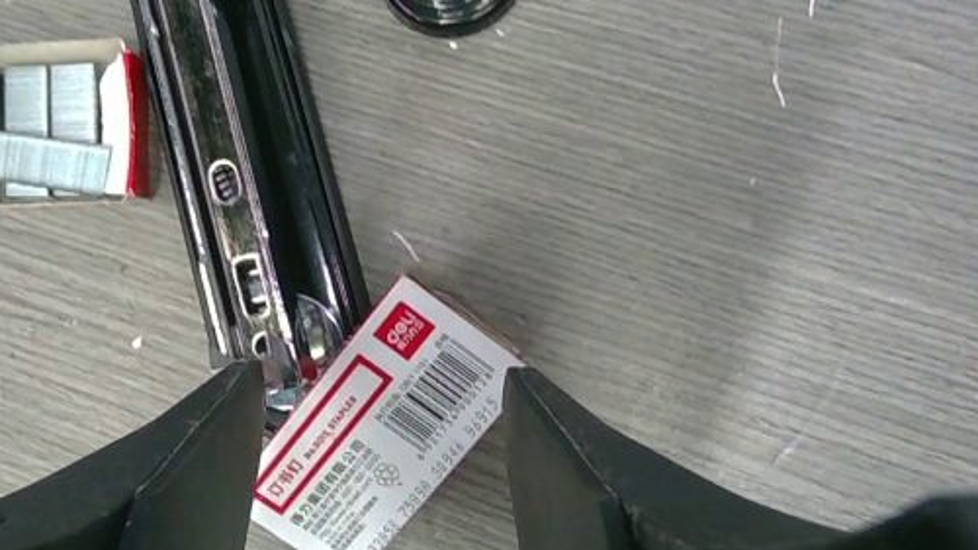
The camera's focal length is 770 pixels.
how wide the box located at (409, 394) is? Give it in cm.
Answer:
About 3.7 centimetres across.
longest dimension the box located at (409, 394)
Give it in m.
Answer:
0.068 metres.
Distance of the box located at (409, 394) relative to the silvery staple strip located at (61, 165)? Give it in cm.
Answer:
Looks like 10.8 centimetres.
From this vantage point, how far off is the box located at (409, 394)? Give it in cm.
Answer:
Estimated at 17.1 centimetres.
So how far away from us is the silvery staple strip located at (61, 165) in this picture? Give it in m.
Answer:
The depth is 0.197 metres.
